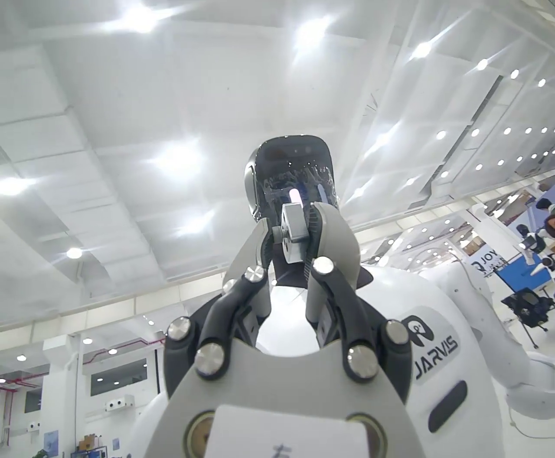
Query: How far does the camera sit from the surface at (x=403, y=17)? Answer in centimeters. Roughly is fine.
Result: 290 cm
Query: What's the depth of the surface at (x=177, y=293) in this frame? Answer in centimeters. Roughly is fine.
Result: 437 cm
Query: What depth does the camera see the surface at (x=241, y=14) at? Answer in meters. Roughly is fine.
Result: 2.45 m
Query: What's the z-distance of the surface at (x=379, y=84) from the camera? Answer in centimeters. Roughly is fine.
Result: 349 cm
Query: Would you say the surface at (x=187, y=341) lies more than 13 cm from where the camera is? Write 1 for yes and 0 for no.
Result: 0
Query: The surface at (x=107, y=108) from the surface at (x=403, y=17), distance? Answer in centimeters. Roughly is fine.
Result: 440 cm
